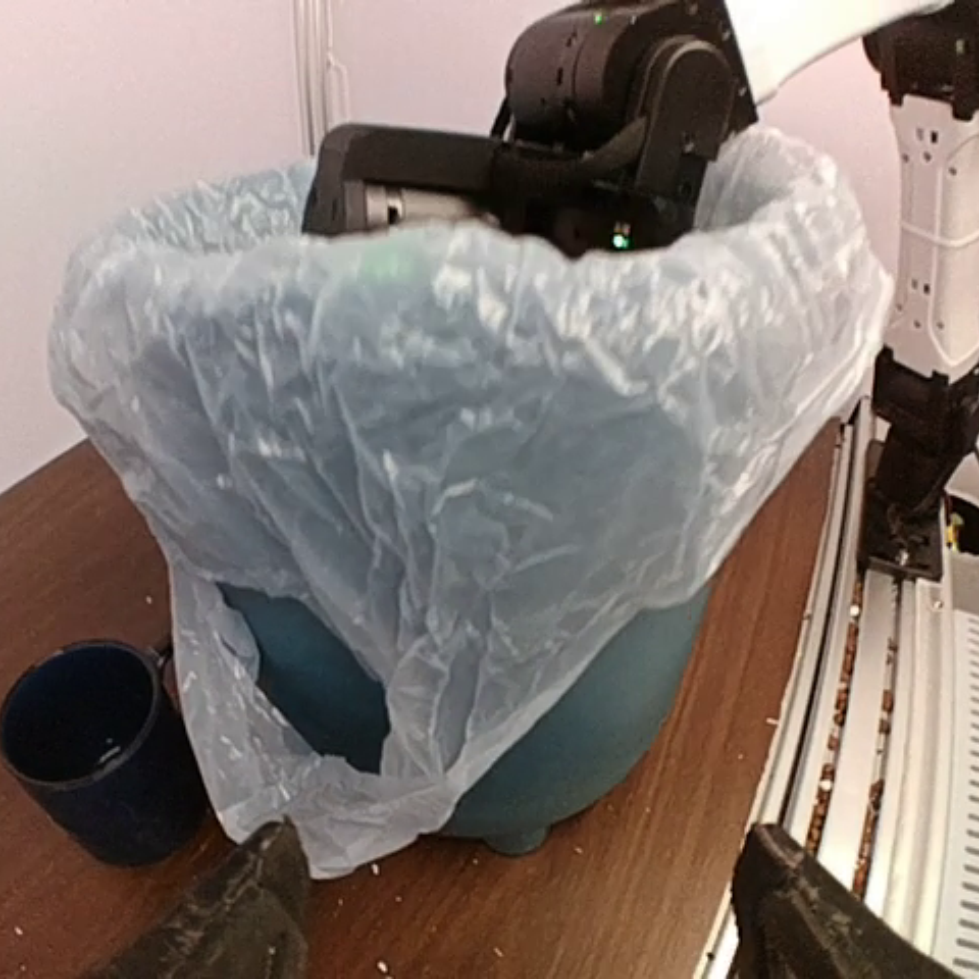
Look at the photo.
sensor-to-bin at x=659, y=676 distance (cm): 25
lateral move to align with the bin at x=659, y=676 (cm; use signs: + is right): +5
